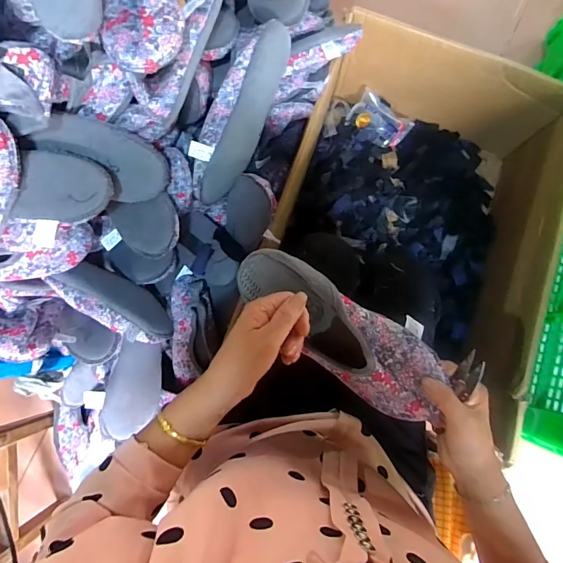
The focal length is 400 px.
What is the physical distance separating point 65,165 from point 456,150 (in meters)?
0.87

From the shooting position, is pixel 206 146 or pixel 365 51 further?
pixel 365 51

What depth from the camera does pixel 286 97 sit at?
2.059 feet

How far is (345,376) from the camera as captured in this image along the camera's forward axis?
1.445ft

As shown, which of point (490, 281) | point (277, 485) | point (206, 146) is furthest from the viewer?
point (490, 281)

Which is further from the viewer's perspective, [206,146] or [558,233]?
[558,233]

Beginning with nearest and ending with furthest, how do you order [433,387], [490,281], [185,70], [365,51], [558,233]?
[433,387], [185,70], [558,233], [365,51], [490,281]

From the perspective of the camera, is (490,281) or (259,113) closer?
(259,113)

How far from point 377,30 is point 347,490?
758 millimetres

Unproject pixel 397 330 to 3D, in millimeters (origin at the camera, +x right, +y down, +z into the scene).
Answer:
(121, 51, 422)

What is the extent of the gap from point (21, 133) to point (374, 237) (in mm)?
737

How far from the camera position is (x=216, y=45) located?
56.0 cm

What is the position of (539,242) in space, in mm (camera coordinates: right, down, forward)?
(478, -72, 745)

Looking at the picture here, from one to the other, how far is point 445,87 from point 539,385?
62.4 cm

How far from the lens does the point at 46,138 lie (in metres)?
0.49

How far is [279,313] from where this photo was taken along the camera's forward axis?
0.38 m

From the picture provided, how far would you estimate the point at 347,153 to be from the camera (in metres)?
0.95

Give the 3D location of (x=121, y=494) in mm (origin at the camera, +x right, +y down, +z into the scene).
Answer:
(-140, 187, 352)

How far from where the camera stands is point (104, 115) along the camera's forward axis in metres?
0.52

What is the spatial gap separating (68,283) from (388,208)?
711mm

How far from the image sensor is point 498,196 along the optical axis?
957mm

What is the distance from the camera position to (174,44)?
1.396 feet

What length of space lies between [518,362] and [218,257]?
0.55 metres
